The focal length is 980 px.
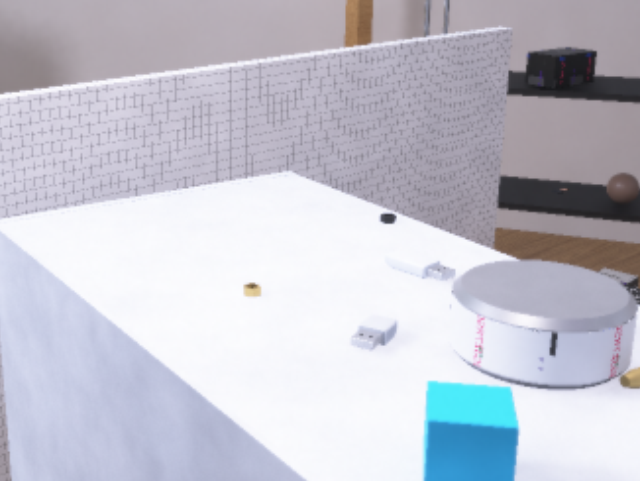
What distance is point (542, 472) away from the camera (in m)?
0.397

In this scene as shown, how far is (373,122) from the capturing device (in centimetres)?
123.8

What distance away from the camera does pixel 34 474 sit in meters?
0.684

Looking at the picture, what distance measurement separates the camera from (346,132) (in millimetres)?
1206
